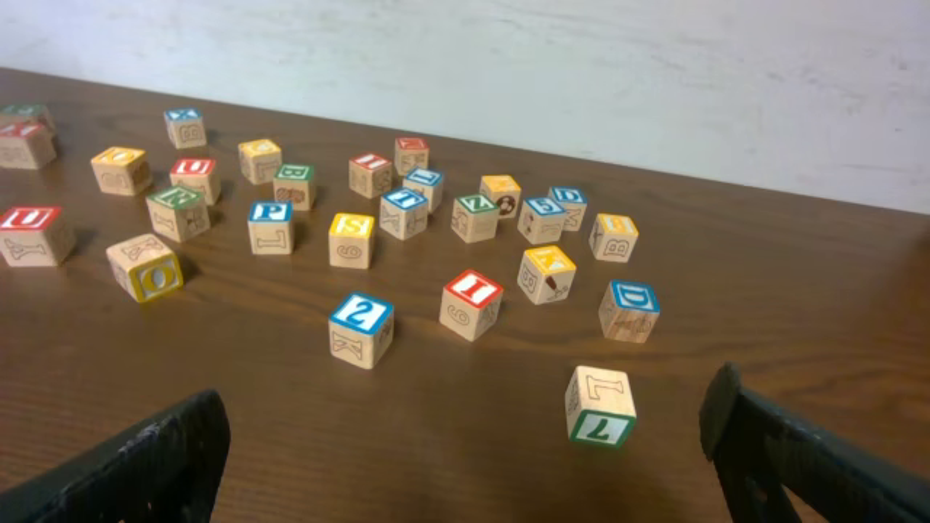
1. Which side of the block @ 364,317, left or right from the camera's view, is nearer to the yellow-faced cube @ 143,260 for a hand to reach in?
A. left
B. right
A
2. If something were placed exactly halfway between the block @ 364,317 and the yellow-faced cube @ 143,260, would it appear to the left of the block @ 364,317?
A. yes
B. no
A
